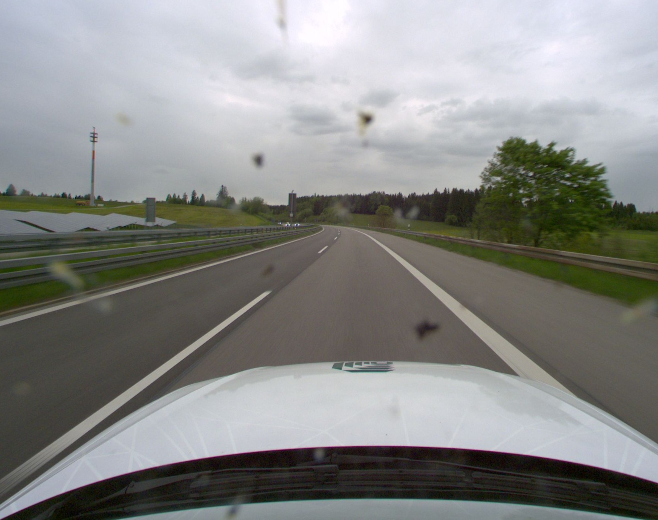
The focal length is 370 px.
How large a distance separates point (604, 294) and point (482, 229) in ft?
87.0

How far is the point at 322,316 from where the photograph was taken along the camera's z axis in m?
6.23

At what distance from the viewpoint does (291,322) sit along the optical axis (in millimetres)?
5900

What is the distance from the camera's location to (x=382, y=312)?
20.7 ft

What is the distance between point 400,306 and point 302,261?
910 cm

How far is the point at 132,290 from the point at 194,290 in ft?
5.69

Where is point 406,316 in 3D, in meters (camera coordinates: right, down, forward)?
(1.25, 0.88, 5.95)

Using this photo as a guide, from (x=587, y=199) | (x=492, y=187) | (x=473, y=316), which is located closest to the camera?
(x=473, y=316)

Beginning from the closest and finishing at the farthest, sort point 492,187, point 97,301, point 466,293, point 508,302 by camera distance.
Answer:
point 508,302, point 466,293, point 97,301, point 492,187

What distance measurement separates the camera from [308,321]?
19.7ft

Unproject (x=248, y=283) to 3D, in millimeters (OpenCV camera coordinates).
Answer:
(-2118, 574, 10241)

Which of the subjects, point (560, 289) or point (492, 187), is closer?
point (560, 289)

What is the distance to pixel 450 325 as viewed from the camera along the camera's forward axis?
5447 mm

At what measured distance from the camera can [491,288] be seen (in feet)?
26.8

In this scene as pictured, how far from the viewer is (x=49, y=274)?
8.88 meters

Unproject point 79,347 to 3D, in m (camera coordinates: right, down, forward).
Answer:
(-3.21, 1.09, 5.23)

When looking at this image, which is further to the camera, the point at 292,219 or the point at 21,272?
the point at 292,219

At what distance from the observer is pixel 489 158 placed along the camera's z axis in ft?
88.7

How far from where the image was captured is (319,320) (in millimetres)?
5995

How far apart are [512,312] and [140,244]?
14.1 m

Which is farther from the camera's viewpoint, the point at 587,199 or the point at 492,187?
the point at 492,187

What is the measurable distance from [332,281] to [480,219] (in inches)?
1047

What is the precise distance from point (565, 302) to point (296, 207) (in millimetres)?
45172
